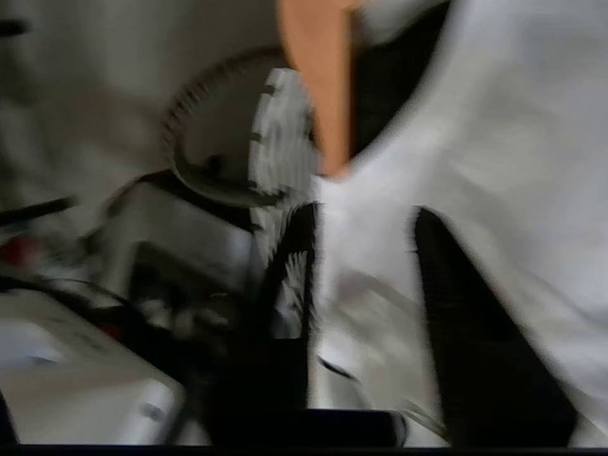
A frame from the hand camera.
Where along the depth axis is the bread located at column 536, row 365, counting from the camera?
I can't see the bread here.
